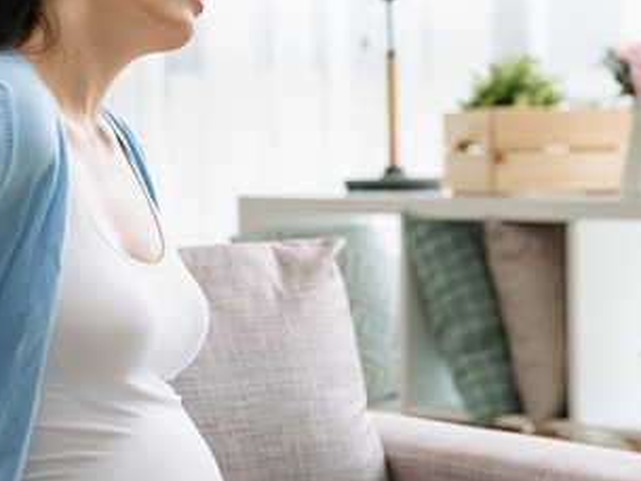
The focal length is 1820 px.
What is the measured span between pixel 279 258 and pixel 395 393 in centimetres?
161

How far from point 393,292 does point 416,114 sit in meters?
0.62

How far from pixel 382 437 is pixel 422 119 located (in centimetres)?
218

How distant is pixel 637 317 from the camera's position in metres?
3.40

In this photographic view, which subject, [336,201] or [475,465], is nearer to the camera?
[475,465]

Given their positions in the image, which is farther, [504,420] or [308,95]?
[308,95]

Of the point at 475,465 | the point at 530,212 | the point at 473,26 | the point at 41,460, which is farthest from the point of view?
the point at 473,26

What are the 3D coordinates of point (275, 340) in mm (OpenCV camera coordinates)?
(-52, 115, 2093)

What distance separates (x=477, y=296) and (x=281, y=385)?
58.9 inches

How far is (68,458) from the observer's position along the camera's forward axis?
1.41 metres

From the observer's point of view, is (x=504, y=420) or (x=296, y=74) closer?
(x=504, y=420)

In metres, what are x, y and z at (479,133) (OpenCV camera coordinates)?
(0.31, -0.21, 3.56)

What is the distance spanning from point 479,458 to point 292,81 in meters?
2.63

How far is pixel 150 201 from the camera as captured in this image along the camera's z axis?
160cm

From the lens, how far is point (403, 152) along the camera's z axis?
14.3ft

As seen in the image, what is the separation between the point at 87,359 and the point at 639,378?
84.4 inches

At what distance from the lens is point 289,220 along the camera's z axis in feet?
12.5

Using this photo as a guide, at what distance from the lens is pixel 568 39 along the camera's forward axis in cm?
405

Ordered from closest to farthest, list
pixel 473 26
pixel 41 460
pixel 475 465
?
pixel 41 460 → pixel 475 465 → pixel 473 26

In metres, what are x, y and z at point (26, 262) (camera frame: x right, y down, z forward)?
(-0.22, 0.02, 1.35)

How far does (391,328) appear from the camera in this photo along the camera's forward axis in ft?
12.6

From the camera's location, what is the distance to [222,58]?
4703 mm

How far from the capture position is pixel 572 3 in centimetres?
405
